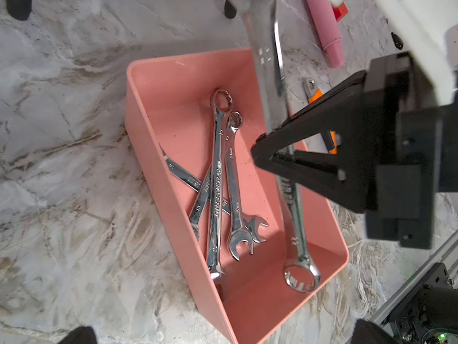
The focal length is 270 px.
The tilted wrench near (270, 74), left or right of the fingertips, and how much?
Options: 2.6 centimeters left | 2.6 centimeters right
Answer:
2.6 centimeters right
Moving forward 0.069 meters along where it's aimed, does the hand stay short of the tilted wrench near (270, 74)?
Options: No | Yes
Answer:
Yes
